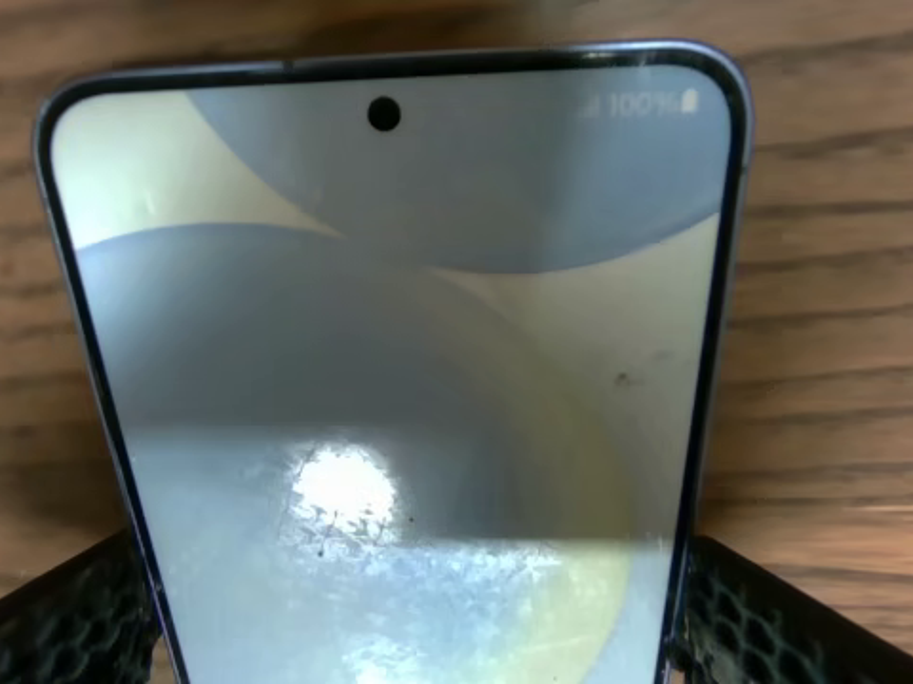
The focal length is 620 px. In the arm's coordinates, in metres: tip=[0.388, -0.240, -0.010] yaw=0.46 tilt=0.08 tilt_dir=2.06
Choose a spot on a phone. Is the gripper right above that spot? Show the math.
Phone: pixel (398, 246)
Going straight down, the gripper lands at: (411, 561)
Gap right in the picture ≈ -0.002 m
Gap up in the picture ≈ 0.051 m
Picture right, in the arm's axes = (cos(yaw), sin(yaw)) = (cos(0.46), sin(0.46)) = (0.896, 0.444)
Picture up, in the arm's axes = (-sin(yaw), cos(yaw)) = (-0.444, 0.896)
Move = gap right × picture right + gap up × picture up = -0.002 × (0.896, 0.444) + 0.051 × (-0.444, 0.896) = (-0.024, 0.045) m
Goal = tip + move = (0.388, -0.240) + (-0.024, 0.045) = (0.364, -0.195) m
Distance to move = √((-0.024)² + 0.045²) = 0.051 m
Lined up (within 0.02 m)? 0.051 ≥ 0.02, so no
